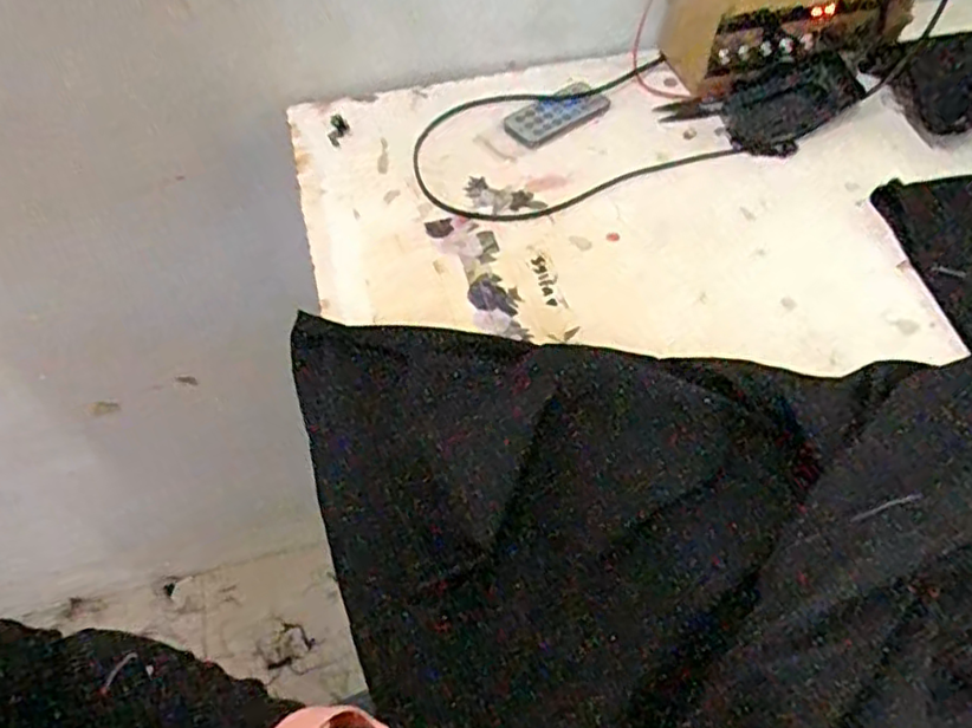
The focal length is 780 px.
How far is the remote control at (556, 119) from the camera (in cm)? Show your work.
Edge pixels: (513, 139), (602, 94)
Real size across the line of sight ≈ 7.6 cm
Size in pixels = √((602 - 513)² + (139 - 94)²) = 100 px
Distance = focal length · real size / size in pixels = 780 · 7.6 / 100 = 59.3 cm
